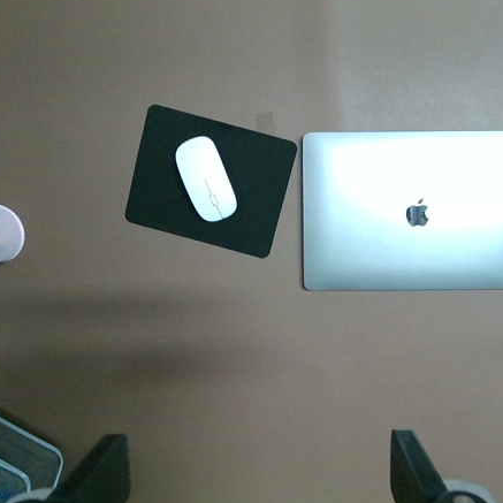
**Question:** Q: distance between the white mouse at 206,181 and the laptop at 410,210?
**Answer:** 27.2 centimetres

**Question:** Teleop here, how wide is the white mouse at 206,181 so I can set the jaws?
**Answer:** 5.5 centimetres

**Question:** Length of the white mouse at 206,181?
**Answer:** 11.1 centimetres

